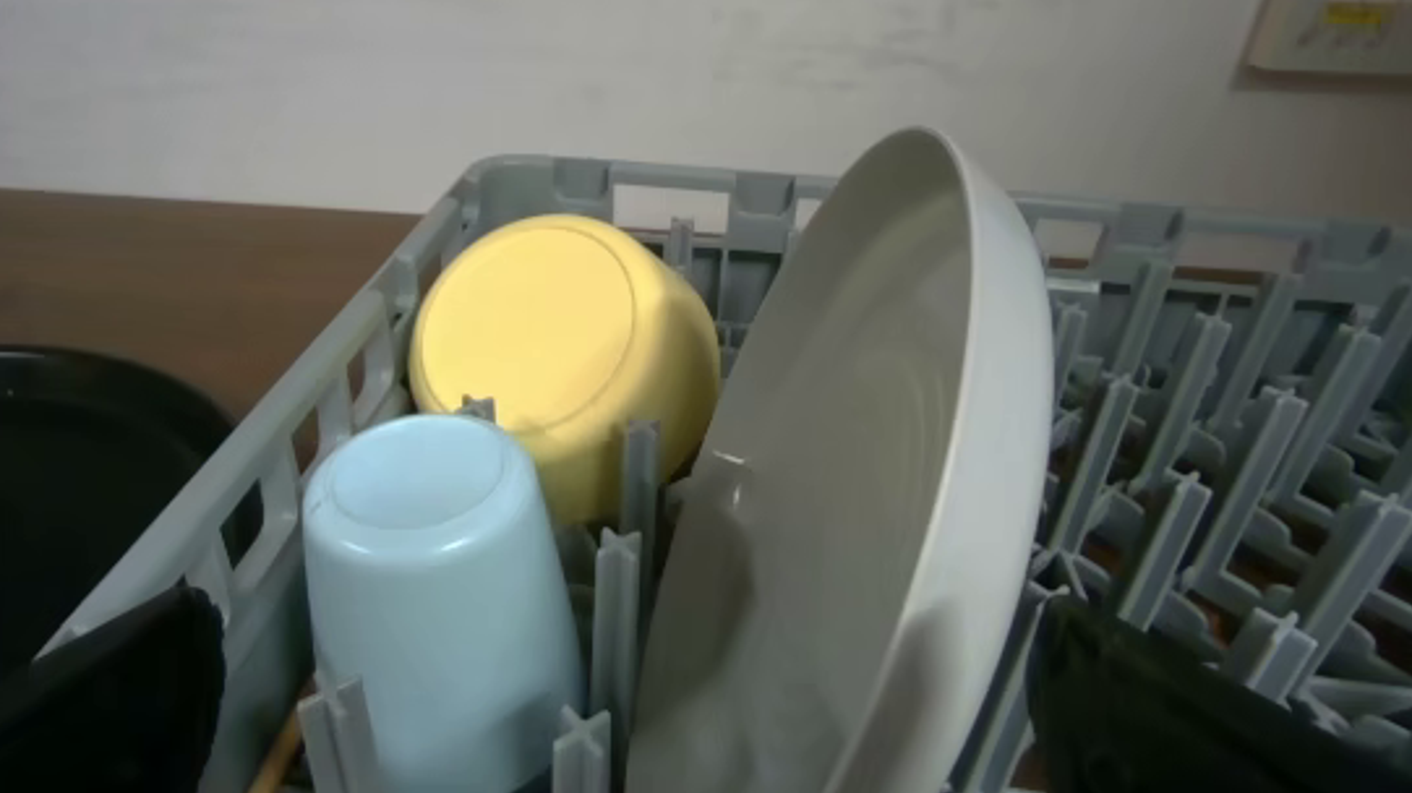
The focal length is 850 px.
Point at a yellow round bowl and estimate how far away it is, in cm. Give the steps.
Location: (562, 327)
Edge pixels: (455, 261), (684, 455)
Size in the image = sqrt((684 - 455)^2 + (455 - 261)^2) = 300 px
Physical size: about 11.1 cm
Depth = focal length * physical size / size in the image = 850 * 11.1 / 300 = 31.4 cm
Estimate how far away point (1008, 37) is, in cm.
53.1
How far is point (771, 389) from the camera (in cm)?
27.6
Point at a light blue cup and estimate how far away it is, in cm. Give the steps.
Location: (439, 609)
Edge pixels: (315, 628), (565, 588)
Size in the image = sqrt((565 - 315)^2 + (628 - 588)^2) = 253 px
Physical size: about 6.0 cm
Depth = focal length * physical size / size in the image = 850 * 6.0 / 253 = 20.2 cm
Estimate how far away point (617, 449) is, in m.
0.280
